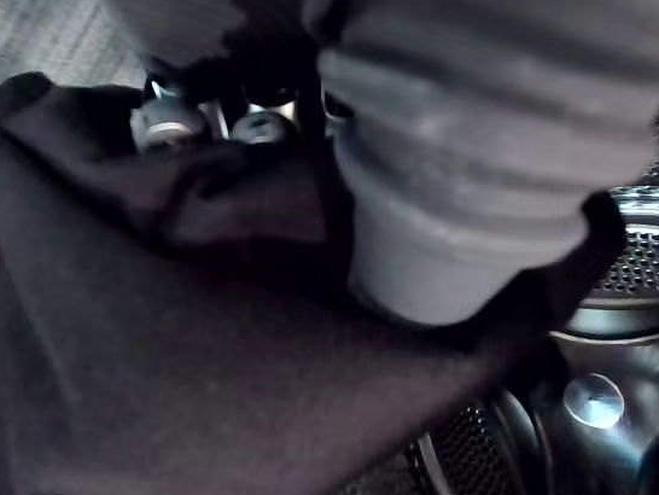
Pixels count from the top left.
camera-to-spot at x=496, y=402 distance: 0.457 m
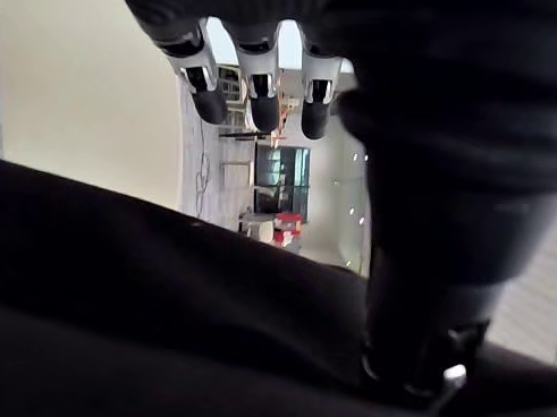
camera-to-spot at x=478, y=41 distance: 0.047 m
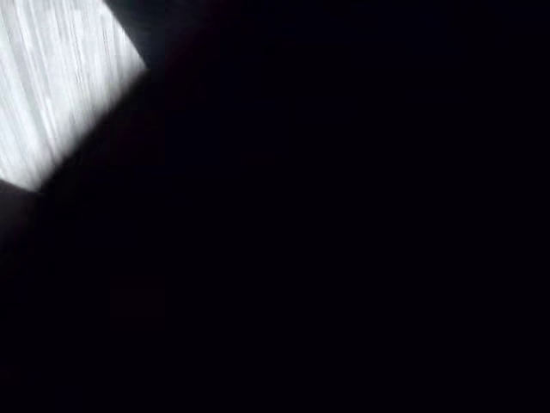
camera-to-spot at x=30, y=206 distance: 0.091 m
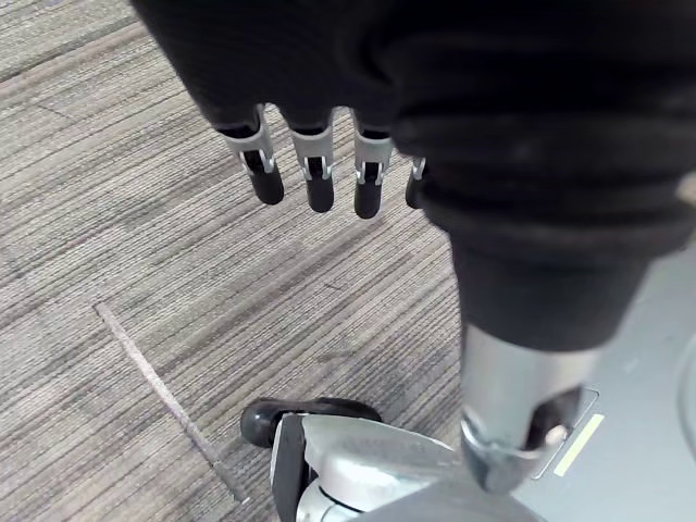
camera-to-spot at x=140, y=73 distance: 0.459 m
